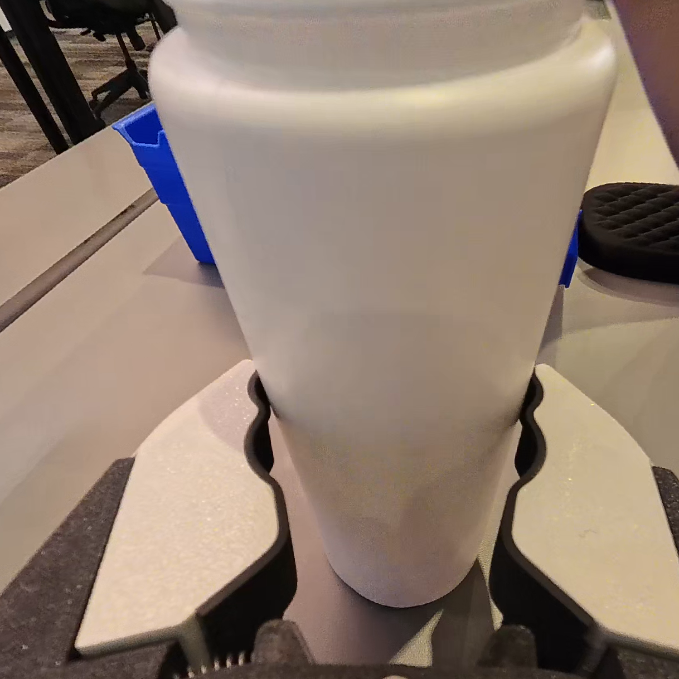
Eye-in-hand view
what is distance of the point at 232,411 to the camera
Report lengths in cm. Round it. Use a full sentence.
The distance from the camera to the point at 232,411 is 10 centimetres.
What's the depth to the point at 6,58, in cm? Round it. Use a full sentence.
The point at 6,58 has a depth from the camera of 168 centimetres.
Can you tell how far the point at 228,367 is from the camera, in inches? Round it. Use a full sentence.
Relative to the camera, the point at 228,367 sits at a depth of 12 inches.
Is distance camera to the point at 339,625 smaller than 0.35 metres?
yes
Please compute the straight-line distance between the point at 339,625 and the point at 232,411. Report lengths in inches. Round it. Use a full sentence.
Going straight from the point at 339,625 to the point at 232,411 covers 5 inches.
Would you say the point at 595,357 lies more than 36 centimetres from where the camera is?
no
